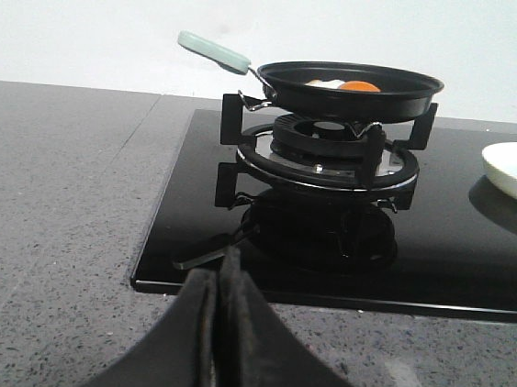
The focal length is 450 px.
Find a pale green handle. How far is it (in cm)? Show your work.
Position in the image: (196, 43)
Opposite edges: (179, 35), (248, 67)
Span in the image = √((248 - 179)² + (67 - 35)²) = 76 px
Actual span ≈ 6.2 cm
Depth = focal length · actual span / span in the image = 450 · 6.2 / 76 = 36.7 cm
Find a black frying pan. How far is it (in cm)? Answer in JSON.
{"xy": [403, 98], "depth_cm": 35.2}
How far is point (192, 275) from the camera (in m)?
0.113
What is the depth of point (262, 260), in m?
0.280
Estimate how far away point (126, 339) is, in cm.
21.4
